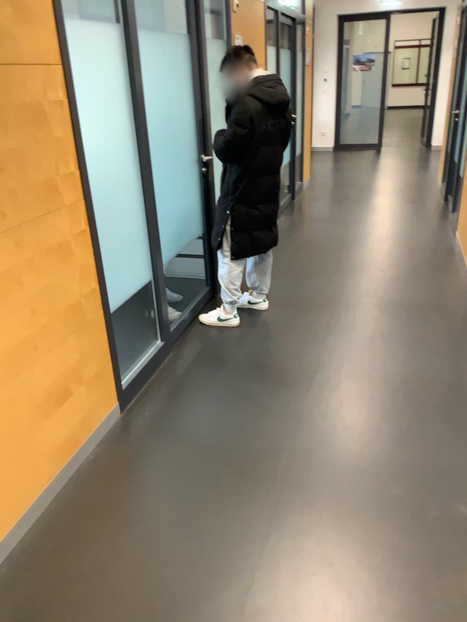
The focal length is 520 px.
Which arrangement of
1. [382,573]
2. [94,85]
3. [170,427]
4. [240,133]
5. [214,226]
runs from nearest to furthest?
[382,573]
[94,85]
[170,427]
[240,133]
[214,226]

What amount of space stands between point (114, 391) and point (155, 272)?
2.26 feet

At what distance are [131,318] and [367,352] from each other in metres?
1.59

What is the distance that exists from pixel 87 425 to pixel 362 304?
6.91 feet

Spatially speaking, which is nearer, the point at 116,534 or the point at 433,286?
the point at 116,534

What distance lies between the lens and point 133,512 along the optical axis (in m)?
1.96

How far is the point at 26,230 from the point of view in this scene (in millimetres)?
1802

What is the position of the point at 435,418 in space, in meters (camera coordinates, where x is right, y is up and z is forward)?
(0.94, -0.53, 2.40)

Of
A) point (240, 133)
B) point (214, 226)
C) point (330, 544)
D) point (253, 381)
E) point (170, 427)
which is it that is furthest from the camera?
point (214, 226)

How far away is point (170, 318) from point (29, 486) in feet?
5.27

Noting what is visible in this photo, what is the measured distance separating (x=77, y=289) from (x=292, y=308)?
181cm

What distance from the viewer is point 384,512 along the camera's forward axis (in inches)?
74.9

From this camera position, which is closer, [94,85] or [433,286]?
[94,85]

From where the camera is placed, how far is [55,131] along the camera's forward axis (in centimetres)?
192

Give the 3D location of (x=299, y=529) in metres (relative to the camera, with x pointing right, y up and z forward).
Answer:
(0.24, -0.81, 1.85)

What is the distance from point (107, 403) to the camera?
245 cm

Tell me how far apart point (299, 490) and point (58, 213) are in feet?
4.66

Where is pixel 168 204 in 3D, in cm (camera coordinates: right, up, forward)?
(-47, 73, 376)

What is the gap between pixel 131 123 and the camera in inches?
101

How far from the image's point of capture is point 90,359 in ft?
7.50

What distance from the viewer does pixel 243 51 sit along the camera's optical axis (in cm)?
313

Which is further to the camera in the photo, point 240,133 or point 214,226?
point 214,226

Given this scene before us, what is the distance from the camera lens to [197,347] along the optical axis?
3.16 m
